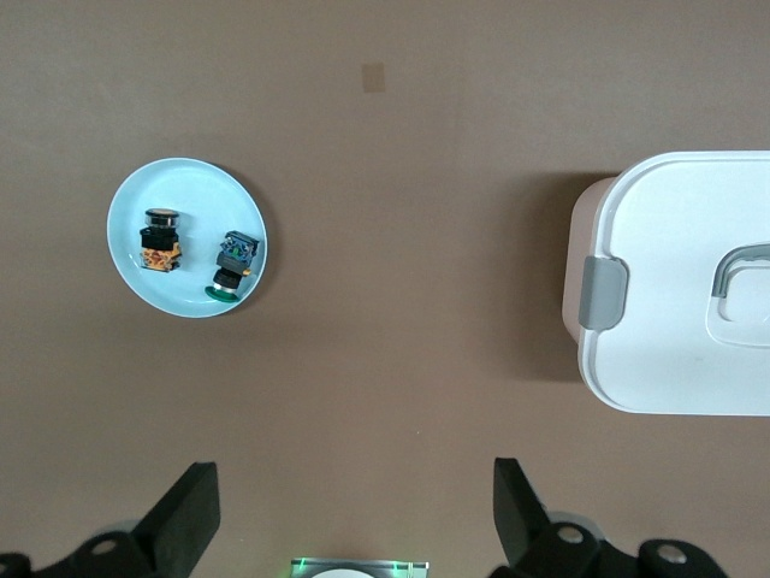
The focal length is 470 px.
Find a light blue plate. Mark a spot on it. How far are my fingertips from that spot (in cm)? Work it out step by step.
Where the fingertips would meet: pixel (359, 470), depth ≈ 16.4 cm
Light blue plate: pixel (212, 204), depth ≈ 53.8 cm
Forward = object depth - fingertip depth = 53.8 - 16.4 = 37.4 cm
Right of the fingertips ≈ -19.4 cm
Down from the fingertips ≈ -16.6 cm
Straight-line distance = sqrt(forward^2 + right^2 + down^2) = sqrt(37.4^2 + (-19.4)^2 + (-16.6)^2) = 45.3 cm
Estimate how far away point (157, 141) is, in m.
0.53
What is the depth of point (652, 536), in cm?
64.4
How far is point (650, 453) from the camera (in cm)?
61.2
